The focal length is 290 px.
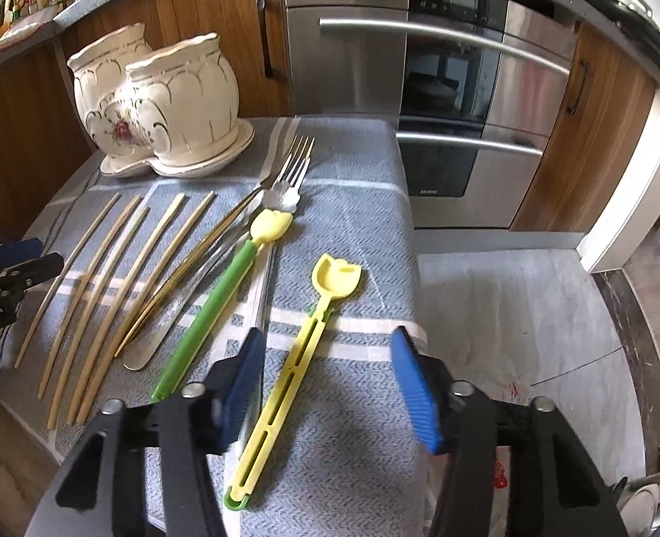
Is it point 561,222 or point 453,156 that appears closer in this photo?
point 453,156

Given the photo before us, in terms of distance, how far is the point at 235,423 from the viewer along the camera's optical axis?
7.5 centimetres

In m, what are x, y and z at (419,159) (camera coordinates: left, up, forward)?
(-0.193, 0.234, 0.571)

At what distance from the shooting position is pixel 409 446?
106mm

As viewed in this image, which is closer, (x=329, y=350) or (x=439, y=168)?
(x=329, y=350)

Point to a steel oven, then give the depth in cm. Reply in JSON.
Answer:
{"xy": [441, 96], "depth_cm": 45.6}

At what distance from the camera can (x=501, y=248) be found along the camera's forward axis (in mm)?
821

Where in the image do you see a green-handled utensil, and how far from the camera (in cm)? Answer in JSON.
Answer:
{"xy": [216, 308], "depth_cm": 14.5}

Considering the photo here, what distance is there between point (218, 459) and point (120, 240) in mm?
182

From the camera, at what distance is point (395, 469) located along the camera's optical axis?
100 millimetres

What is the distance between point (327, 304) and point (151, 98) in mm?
188

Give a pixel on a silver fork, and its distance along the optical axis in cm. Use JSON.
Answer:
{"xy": [293, 176], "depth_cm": 20.6}

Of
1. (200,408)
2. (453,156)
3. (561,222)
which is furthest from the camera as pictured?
(561,222)

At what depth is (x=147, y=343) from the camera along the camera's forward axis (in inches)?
5.33

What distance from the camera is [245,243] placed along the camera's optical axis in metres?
0.166

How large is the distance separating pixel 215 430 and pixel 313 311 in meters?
0.086

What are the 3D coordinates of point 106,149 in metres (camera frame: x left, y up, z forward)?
(0.217, 0.114, 0.200)

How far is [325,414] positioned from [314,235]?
109mm

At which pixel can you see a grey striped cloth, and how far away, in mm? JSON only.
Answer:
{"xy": [352, 181], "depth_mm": 216}

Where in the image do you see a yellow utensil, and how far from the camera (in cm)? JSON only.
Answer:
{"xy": [310, 331], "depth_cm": 13.8}

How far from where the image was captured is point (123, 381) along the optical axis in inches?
4.77

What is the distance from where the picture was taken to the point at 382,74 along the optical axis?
0.422 m

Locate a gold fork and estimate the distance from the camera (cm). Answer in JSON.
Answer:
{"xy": [303, 146], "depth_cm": 23.0}
